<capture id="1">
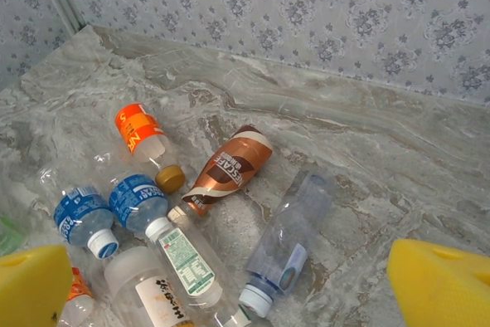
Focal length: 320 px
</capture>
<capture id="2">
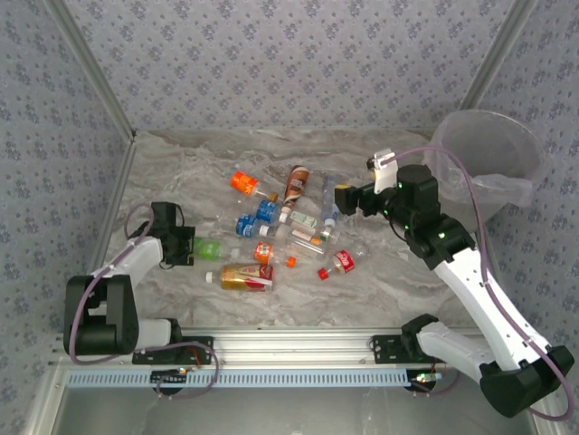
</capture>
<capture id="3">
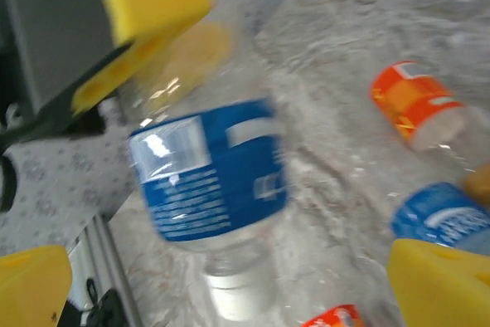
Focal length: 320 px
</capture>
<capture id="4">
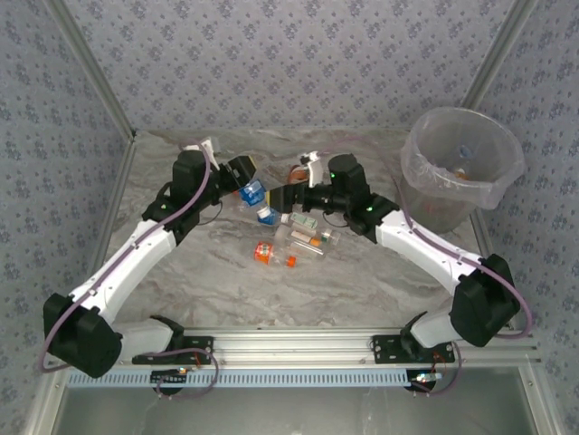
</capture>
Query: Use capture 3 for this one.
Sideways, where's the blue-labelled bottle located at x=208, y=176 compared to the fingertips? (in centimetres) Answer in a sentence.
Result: That's 0.7 cm to the left.
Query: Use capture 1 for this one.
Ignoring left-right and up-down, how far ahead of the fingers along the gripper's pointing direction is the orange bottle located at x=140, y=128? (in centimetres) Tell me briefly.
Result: 36.6 cm from the fingertips.
